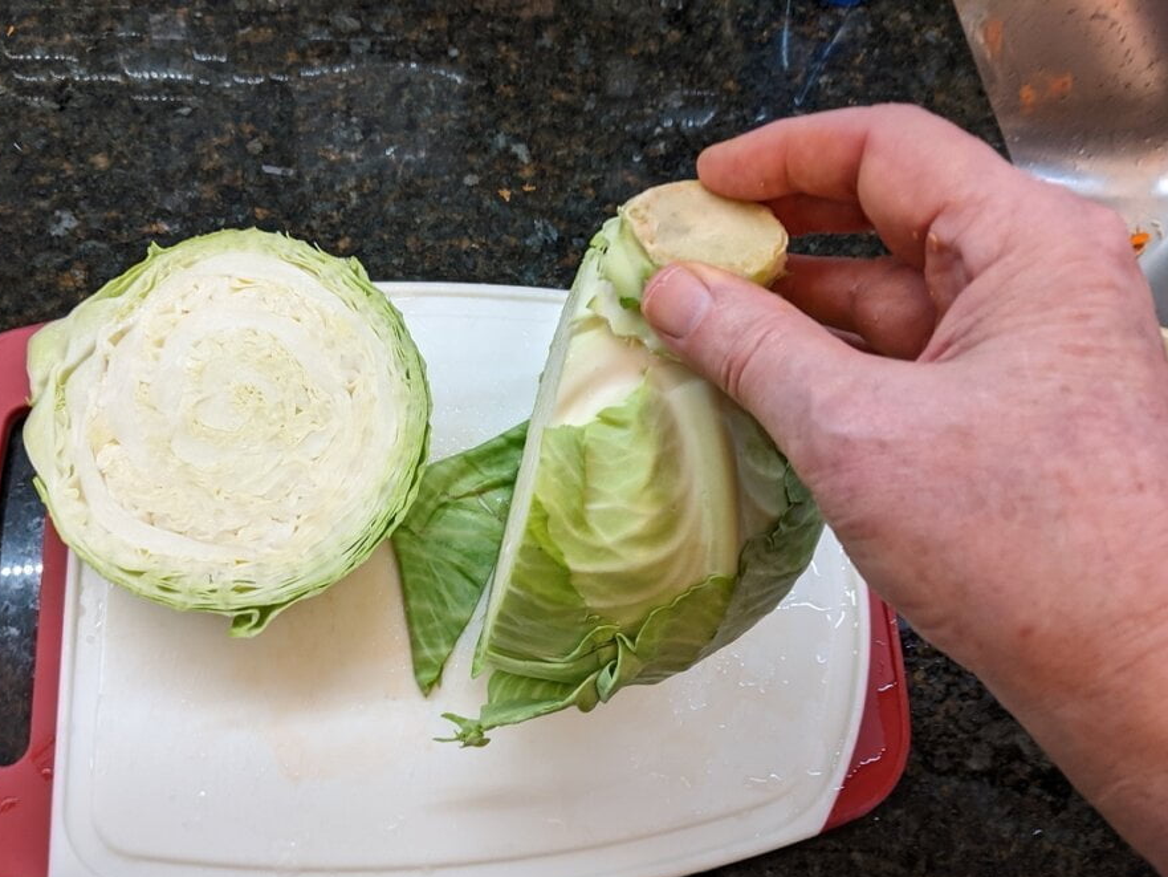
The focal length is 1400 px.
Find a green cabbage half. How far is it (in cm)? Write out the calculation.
Position in the image: (637, 487)
Endpoints: (584, 706), (705, 193)
Span in the image = √((705 - 584)² + (706 - 193)²) = 527 px
Real span ≈ 15.0 cm
Distance = focal length × real span / span in the image = 1400 × 15.0 / 527 = 39.8 cm
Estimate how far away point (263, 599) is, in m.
0.43
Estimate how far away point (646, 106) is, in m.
0.55
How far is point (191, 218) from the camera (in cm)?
51.7
